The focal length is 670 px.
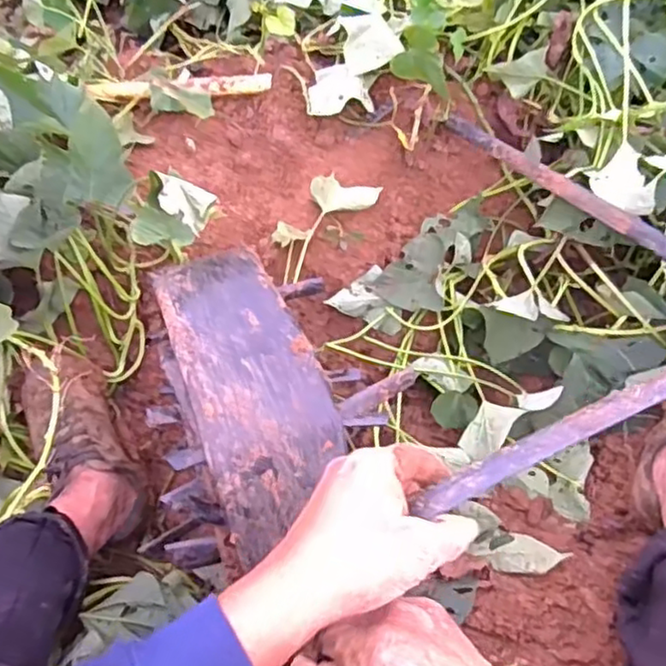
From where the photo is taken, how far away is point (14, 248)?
29.50 inches

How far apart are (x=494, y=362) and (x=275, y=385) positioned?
447 millimetres

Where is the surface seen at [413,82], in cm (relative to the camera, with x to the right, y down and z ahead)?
(12.0, -37.4, 100.8)

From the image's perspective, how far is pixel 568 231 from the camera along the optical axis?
2.767ft

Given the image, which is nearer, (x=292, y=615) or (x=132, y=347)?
(x=292, y=615)

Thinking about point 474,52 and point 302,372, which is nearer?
point 302,372

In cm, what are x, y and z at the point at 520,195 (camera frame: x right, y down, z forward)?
(28.5, -20.9, 102.4)

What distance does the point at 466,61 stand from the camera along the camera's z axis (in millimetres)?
1007

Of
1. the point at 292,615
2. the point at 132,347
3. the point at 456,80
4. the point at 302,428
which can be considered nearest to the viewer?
the point at 292,615

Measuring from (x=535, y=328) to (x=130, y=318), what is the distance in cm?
53.5

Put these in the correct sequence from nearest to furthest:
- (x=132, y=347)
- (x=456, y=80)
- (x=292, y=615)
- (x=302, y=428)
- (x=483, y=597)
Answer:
(x=292, y=615) → (x=302, y=428) → (x=483, y=597) → (x=132, y=347) → (x=456, y=80)

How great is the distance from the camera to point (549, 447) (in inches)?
16.64

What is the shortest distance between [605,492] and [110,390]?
0.642 m

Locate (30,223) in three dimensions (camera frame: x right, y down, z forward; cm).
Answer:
(-33.7, -12.2, 75.2)

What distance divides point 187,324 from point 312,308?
38.4cm

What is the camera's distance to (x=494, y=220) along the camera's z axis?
3.312ft

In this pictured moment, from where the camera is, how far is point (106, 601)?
0.758 m

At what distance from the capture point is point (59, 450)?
2.573ft

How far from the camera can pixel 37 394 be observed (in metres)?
0.841

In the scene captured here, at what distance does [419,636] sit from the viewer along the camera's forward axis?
401 mm

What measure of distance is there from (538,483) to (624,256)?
436 millimetres

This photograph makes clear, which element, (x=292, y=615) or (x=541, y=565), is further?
(x=541, y=565)

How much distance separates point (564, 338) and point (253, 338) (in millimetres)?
486
